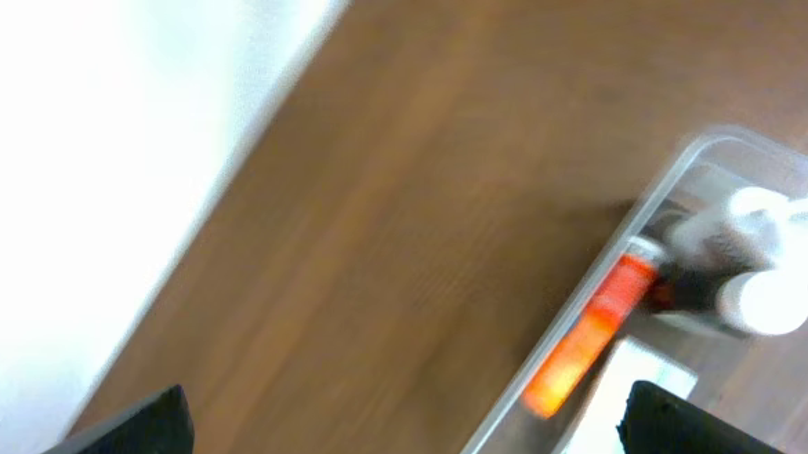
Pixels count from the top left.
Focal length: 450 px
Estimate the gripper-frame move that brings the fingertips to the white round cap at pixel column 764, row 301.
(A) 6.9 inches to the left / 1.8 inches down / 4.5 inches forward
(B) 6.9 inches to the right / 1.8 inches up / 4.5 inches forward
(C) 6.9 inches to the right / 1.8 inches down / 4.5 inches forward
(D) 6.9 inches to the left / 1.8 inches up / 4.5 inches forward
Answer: C
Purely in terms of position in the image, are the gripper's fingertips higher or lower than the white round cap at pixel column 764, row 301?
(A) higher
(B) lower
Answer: B
